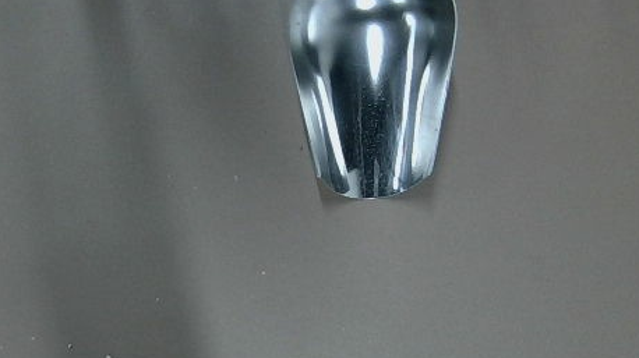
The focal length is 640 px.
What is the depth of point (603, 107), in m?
0.402
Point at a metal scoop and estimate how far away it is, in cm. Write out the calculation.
Location: (374, 14)
Edge pixels: (292, 47), (452, 47)
Span in pixels = 452 - 292 = 160 px
Actual span ≈ 9.3 cm
Distance from the camera = focal length × actual span / span in pixels = 640 × 9.3 / 160 = 37.2 cm
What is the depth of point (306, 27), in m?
0.382
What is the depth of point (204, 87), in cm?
41.7
